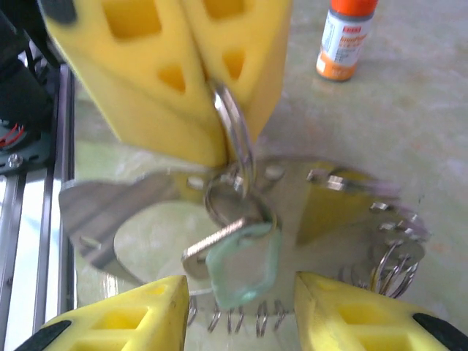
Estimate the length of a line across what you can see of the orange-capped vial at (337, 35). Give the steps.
True span: about 5.0 cm
Edges: (323, 32), (363, 42)
Span in the image = sqrt((363 - 323)^2 + (42 - 32)^2) = 41 px
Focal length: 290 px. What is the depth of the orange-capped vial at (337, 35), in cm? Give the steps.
Distance from the camera = focal length * true span / span in the image = 290 * 5.0 / 41 = 35.4 cm
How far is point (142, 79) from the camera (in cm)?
5.2
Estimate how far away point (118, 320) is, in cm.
7.3
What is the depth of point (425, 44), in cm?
44.1
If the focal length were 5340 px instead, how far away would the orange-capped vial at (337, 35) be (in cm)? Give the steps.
Distance from the camera = focal length * true span / span in the image = 5340 * 5.0 / 41 = 651.2 cm
